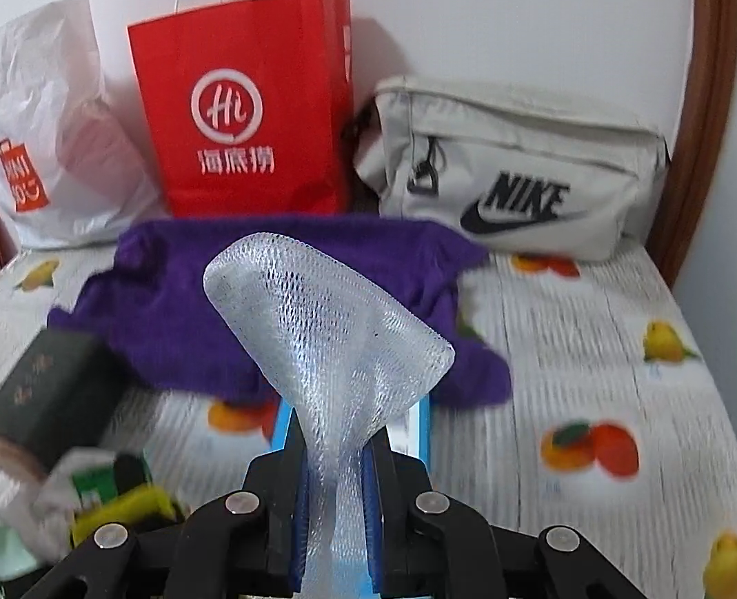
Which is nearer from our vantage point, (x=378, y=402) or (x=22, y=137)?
(x=378, y=402)

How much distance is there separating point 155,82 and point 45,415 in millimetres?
372

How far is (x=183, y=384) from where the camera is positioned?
299 mm

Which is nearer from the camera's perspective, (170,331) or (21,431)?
(21,431)

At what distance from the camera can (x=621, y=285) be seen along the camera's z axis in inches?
16.90

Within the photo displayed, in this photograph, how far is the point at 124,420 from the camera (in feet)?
0.941

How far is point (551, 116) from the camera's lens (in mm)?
388

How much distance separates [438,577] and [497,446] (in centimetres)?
24.0

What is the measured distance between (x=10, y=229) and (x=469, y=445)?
0.959 meters

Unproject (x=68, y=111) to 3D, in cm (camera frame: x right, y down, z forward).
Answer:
(-33.1, -21.7, 35.4)

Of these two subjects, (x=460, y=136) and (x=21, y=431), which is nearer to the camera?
(x=21, y=431)

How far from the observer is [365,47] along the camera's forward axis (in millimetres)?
468

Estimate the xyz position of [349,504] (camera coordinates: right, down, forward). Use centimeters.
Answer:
(-0.5, 5.7, 10.8)

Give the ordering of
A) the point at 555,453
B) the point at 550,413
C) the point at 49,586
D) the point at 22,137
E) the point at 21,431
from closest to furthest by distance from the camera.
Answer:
1. the point at 49,586
2. the point at 21,431
3. the point at 555,453
4. the point at 550,413
5. the point at 22,137

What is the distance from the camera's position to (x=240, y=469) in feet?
0.864

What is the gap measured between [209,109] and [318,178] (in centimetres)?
14.6

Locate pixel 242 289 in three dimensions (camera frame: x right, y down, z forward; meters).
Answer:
(-0.032, -0.003, 0.104)

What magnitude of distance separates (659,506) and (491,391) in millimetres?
165

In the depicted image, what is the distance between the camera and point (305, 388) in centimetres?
10.3

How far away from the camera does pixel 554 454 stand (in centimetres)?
27.1

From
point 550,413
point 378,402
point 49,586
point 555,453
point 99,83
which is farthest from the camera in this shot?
point 99,83

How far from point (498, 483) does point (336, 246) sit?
11.48 inches

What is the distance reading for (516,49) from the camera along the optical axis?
1.472 feet
